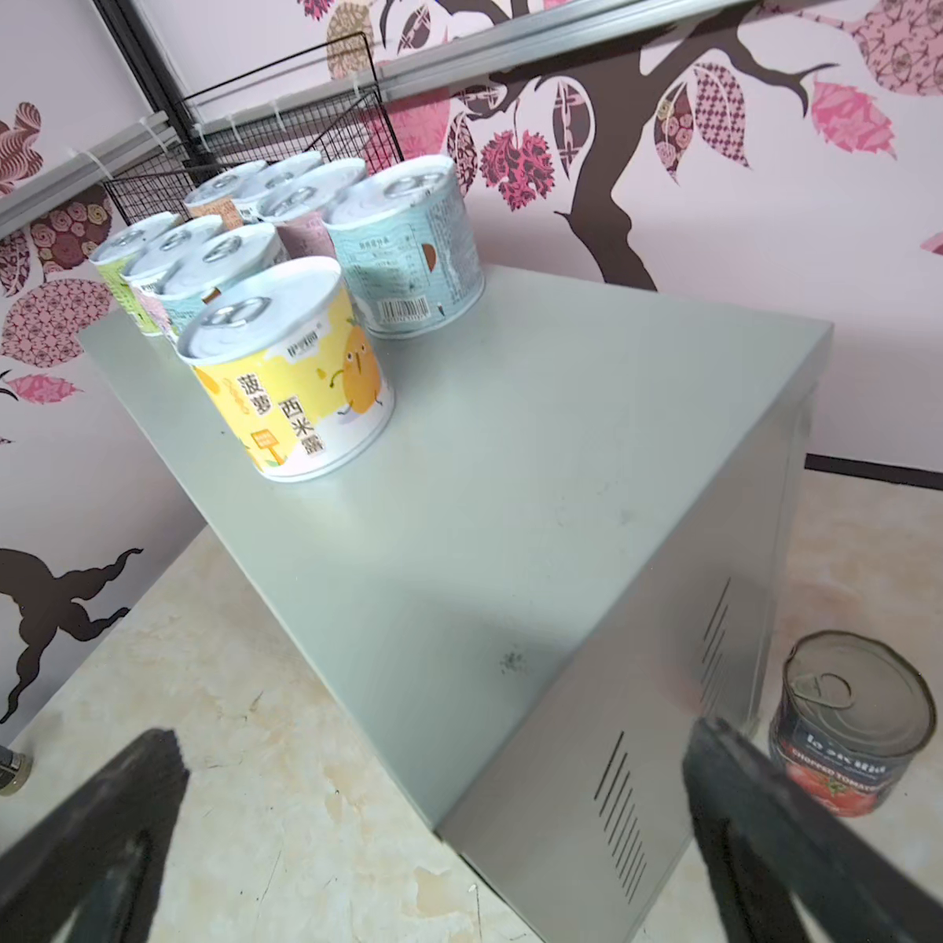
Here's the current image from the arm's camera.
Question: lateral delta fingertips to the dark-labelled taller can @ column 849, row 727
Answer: Right by 25.0cm.

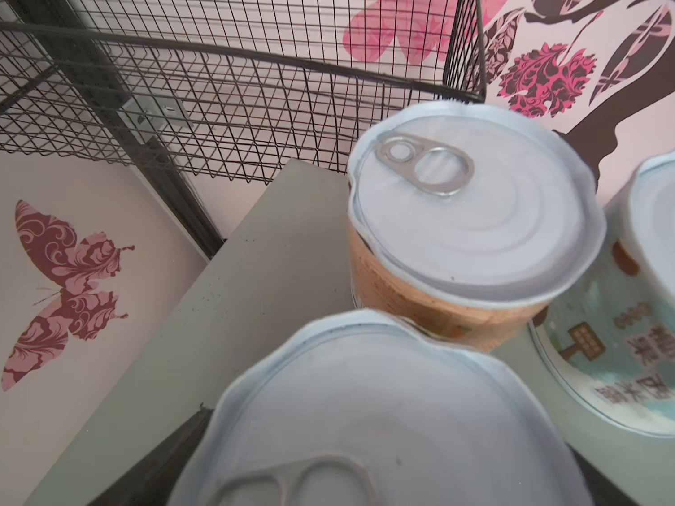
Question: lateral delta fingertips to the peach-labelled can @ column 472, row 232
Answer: Right by 3.2cm.

